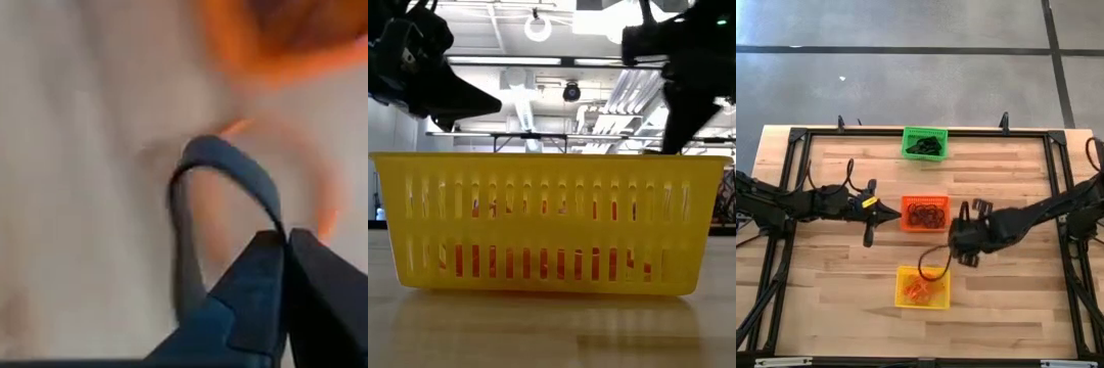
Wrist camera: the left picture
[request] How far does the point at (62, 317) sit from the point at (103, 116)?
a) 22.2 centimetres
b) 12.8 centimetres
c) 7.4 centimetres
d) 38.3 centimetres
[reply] c
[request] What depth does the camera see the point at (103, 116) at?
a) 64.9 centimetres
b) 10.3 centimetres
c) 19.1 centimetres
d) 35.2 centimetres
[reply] c
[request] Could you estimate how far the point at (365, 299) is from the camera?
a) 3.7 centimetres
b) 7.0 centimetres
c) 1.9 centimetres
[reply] b
